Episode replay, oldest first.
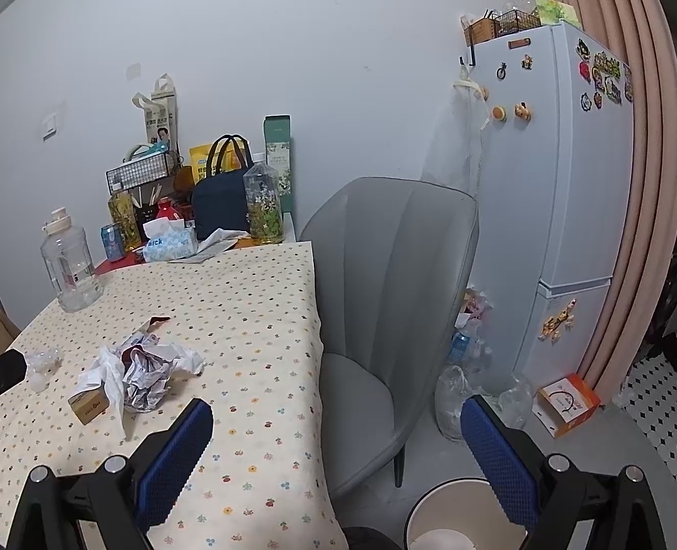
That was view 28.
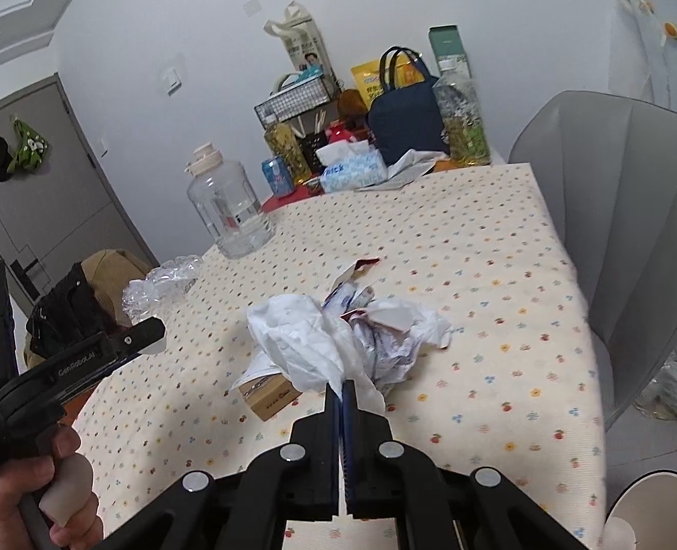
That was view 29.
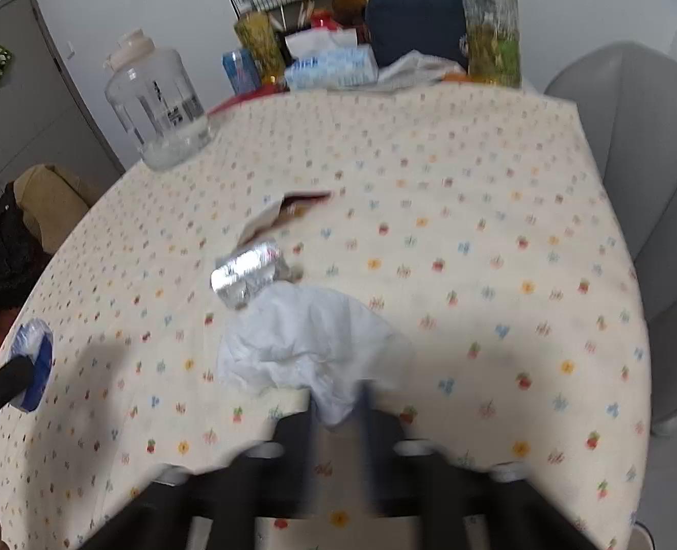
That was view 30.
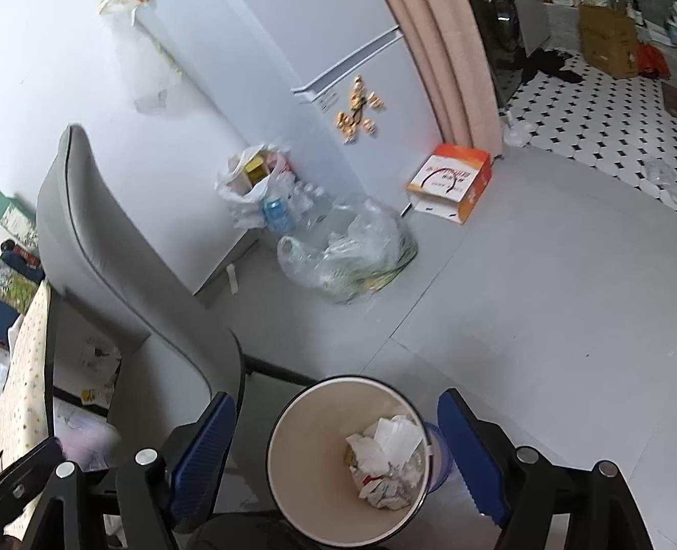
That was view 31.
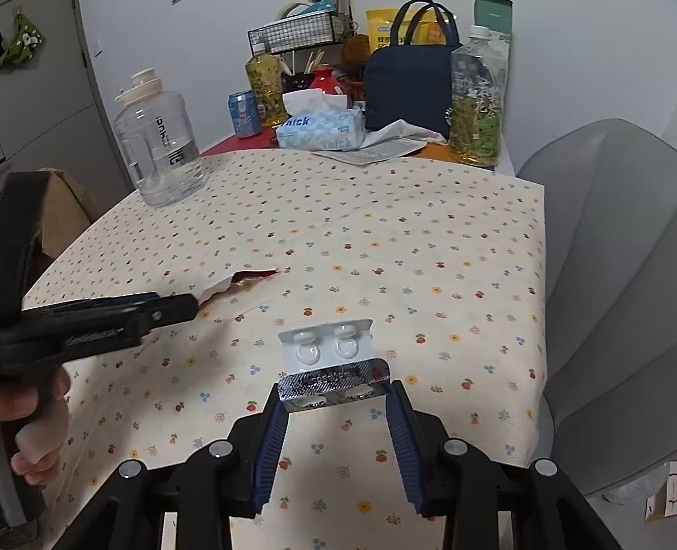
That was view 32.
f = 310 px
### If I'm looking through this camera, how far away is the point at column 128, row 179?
About 152.9 cm from the camera.

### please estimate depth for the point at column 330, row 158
The depth is 46.9 cm.

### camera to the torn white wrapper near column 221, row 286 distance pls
The torn white wrapper near column 221, row 286 sits about 25.5 cm away.

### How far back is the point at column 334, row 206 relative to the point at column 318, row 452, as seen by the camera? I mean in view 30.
10.6 cm.

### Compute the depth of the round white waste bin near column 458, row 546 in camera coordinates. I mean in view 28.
About 48.1 cm.

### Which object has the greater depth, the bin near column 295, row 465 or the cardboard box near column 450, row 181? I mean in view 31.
I think the cardboard box.

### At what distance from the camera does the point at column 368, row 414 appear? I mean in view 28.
Close to 63.1 cm.

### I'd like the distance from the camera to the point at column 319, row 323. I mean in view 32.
Estimated at 23.5 cm.

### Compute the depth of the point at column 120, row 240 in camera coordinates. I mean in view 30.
29.4 cm from the camera.

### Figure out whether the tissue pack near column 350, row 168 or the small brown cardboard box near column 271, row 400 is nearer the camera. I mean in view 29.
Going with the small brown cardboard box.

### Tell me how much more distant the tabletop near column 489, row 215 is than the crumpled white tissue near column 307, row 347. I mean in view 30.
7.2 cm more distance.

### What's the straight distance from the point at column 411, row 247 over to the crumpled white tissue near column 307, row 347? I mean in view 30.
The distance is about 9.8 cm.

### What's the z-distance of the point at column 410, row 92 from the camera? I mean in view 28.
I'd say 104.7 cm.

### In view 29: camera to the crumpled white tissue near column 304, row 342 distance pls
Close to 12.8 cm.

